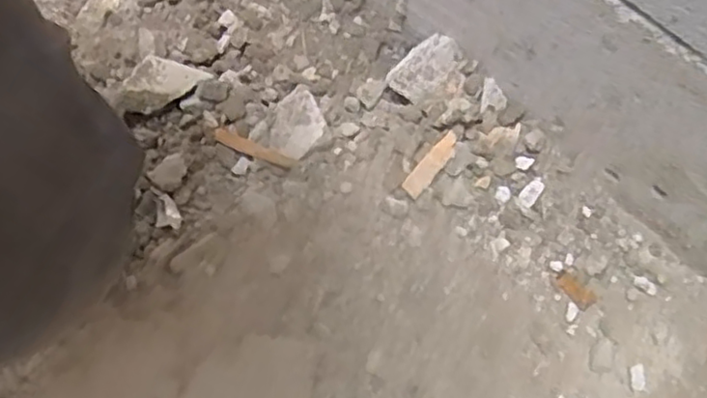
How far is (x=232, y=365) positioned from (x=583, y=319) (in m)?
0.274

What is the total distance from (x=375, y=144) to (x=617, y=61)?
0.204 metres

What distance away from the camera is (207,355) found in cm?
49.7

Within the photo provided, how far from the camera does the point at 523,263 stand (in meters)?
0.546

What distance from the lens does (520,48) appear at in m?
0.500

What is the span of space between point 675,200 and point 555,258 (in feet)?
0.325

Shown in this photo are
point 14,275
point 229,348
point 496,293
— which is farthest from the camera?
point 496,293

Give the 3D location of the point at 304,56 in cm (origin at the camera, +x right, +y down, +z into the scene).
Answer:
(-4.3, -12.7, 60.4)

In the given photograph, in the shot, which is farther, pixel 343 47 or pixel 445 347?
pixel 343 47

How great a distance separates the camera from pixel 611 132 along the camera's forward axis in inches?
19.33

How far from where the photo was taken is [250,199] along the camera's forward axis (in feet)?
1.827

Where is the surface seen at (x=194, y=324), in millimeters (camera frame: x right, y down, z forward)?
(-120, 94, 511)

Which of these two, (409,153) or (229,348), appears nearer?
(229,348)

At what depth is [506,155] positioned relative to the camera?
55.2 cm

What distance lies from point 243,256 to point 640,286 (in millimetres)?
317

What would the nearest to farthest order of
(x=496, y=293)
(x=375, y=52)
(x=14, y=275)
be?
(x=14, y=275) < (x=496, y=293) < (x=375, y=52)

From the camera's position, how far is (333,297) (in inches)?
20.95

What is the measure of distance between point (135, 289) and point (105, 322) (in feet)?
0.110

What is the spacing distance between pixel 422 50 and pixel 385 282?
19.1 centimetres

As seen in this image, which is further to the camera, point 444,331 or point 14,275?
point 444,331

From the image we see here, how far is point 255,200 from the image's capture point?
1.840 feet

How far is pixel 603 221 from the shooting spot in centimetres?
55.2

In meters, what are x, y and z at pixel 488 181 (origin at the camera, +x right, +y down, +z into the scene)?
(0.109, -0.014, 0.553)
